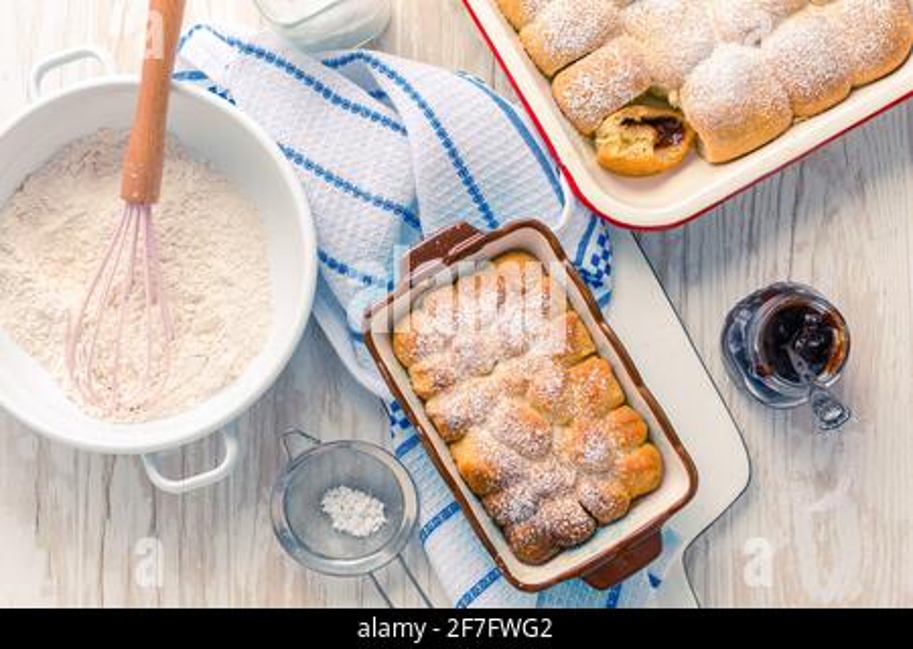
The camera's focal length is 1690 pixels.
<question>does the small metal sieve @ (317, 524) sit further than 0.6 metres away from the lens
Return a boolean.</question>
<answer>True</answer>
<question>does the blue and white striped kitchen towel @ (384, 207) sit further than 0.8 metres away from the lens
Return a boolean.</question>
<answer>True</answer>
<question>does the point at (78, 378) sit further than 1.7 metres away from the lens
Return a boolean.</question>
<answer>False</answer>
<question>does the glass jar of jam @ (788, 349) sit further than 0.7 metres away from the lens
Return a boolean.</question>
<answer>True</answer>
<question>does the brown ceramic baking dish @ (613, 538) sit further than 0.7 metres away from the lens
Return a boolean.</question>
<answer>True</answer>
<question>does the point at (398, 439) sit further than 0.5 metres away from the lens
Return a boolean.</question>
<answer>True</answer>
